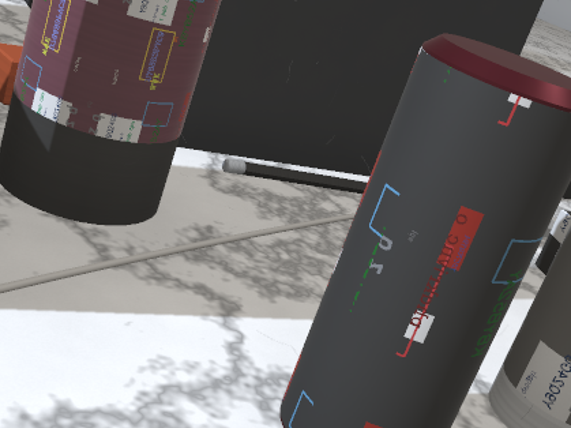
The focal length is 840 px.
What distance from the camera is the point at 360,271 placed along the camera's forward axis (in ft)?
0.795

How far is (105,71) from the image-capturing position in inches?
13.36

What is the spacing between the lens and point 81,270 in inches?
12.64

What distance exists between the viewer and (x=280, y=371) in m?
0.307

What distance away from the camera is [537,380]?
314 mm

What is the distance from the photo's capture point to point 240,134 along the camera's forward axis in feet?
1.677

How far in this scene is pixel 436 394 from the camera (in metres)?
0.245

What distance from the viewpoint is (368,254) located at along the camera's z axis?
0.788ft
